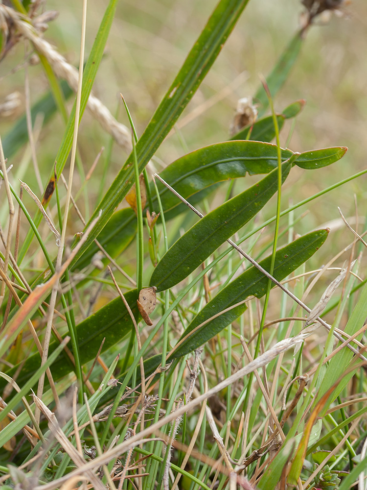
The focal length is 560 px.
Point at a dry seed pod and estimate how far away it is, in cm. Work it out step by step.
Location: (243, 115)
Endpoints: (233, 135), (251, 98)
Size in the image = √((251 - 233)² + (135 - 98)²) = 41 px
Real size ≈ 1.1 cm
Distance from the camera = focal length × real size / size in the image = 560 × 1.1 / 41 = 15.0 cm
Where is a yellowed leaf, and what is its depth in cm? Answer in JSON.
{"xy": [133, 194], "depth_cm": 12.5}
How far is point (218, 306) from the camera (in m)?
0.11
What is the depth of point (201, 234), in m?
0.11
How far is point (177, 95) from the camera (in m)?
0.10
